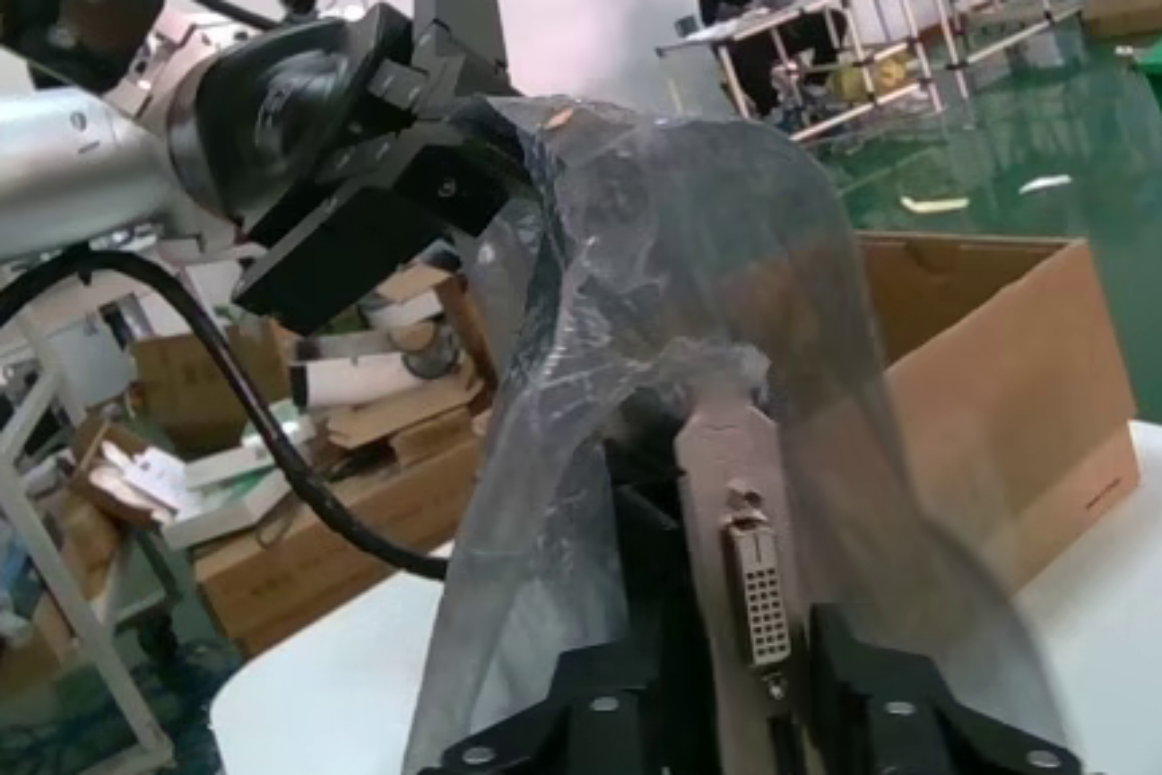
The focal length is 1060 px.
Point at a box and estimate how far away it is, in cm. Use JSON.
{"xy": [1015, 404], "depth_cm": 57.0}
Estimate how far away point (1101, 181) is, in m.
3.280
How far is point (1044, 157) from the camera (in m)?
3.662
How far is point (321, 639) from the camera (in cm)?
81.4
